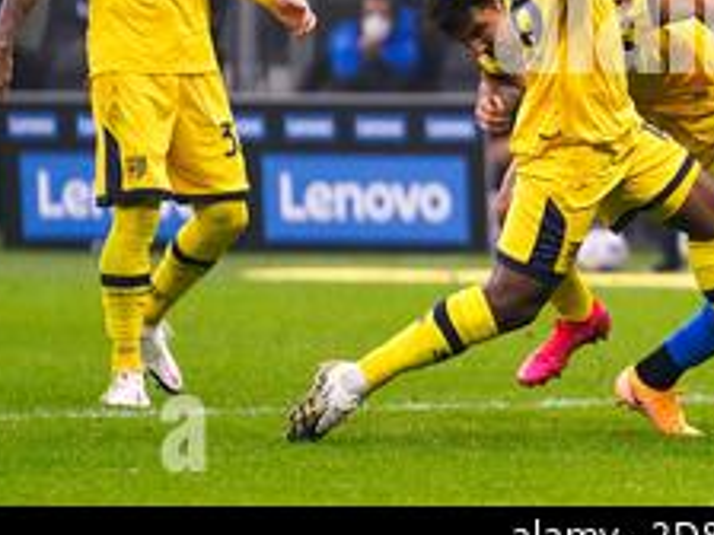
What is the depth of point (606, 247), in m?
23.531
